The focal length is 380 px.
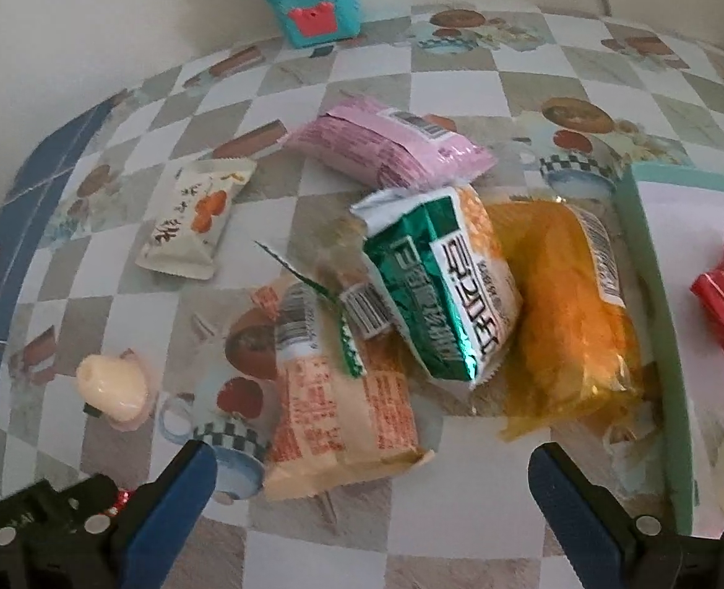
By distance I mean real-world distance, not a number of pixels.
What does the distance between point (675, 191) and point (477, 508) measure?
0.199m

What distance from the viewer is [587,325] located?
0.114 meters

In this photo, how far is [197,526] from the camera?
15.0cm

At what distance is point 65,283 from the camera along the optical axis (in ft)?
0.823

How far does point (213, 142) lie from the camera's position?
271mm

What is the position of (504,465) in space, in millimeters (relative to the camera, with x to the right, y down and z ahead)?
(58, 69, 136)

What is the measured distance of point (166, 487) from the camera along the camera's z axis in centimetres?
7.4

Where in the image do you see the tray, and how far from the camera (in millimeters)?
(654, 292), 133 millimeters

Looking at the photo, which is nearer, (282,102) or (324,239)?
(324,239)

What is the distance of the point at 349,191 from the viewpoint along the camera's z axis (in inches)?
8.44

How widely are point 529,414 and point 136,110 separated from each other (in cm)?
47.9

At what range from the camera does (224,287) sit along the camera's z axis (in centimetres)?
20.5

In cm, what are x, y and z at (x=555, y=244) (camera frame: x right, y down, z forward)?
(7.1, -2.0, 12.7)

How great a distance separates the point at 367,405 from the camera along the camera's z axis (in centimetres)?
13.0

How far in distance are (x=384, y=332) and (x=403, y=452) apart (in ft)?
0.145

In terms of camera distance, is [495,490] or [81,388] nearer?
[495,490]

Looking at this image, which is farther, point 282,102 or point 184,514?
point 282,102

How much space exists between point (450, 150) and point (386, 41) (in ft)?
0.653
